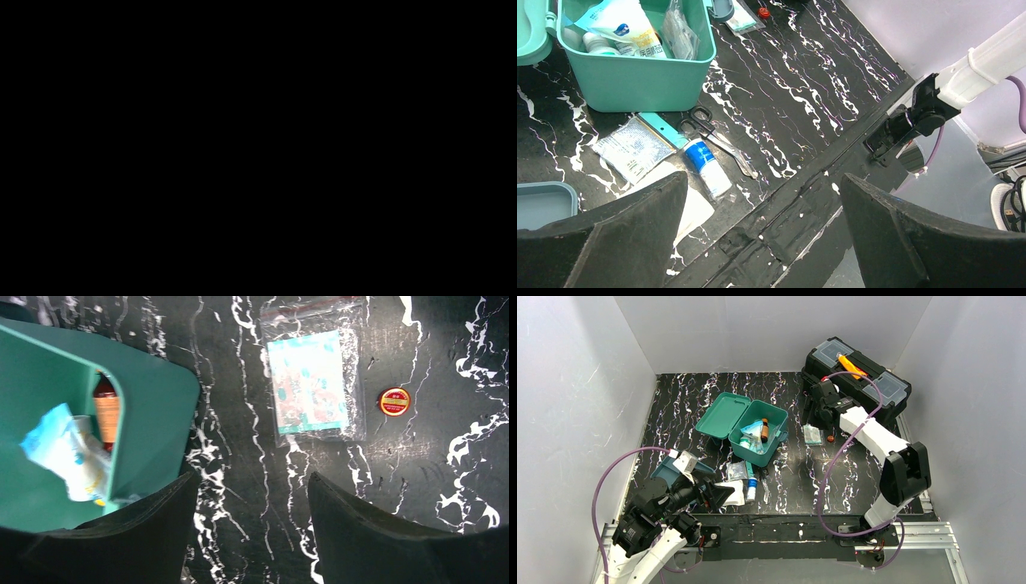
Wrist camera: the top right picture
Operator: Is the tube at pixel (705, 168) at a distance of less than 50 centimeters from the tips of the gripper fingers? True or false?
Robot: True.
